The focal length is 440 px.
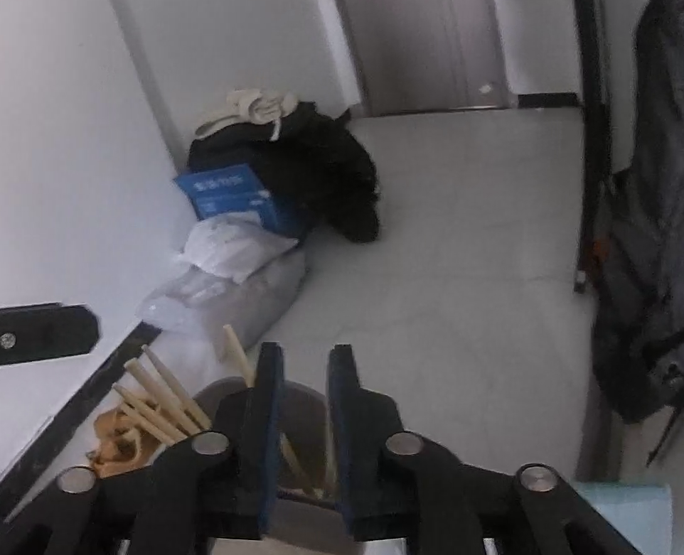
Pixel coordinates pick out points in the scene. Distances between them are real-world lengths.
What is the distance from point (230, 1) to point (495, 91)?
4.688 ft

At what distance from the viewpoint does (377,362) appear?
0.985m

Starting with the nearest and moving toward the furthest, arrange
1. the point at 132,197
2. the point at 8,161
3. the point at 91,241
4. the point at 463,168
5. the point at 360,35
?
the point at 8,161
the point at 91,241
the point at 132,197
the point at 463,168
the point at 360,35

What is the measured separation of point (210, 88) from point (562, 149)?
4.587ft

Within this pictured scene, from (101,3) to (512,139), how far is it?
5.511ft

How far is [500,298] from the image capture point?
1046 millimetres

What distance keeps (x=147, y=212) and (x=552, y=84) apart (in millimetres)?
1996

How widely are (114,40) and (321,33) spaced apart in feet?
4.522

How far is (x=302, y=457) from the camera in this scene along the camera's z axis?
0.211 metres

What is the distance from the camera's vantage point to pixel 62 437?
915 mm

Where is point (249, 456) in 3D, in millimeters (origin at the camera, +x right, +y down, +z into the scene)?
(-17, 35, 78)

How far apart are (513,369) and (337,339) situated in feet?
1.398

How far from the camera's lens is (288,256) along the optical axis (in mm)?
1235

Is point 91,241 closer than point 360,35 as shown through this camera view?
Yes

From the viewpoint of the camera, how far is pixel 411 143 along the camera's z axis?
6.439 feet

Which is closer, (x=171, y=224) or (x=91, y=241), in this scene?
(x=91, y=241)

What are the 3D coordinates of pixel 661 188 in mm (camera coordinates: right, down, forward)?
(240, -59, 258)

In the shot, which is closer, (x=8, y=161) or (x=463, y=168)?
(x=8, y=161)

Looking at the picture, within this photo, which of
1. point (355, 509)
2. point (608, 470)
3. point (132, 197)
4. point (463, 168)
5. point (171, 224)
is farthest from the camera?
point (463, 168)

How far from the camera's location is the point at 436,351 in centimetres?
96.6

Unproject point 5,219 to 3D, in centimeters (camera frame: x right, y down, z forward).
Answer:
(-76.7, -11.8, 78.2)

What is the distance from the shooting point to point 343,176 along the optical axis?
1270 mm

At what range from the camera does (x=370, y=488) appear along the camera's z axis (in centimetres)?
7.4
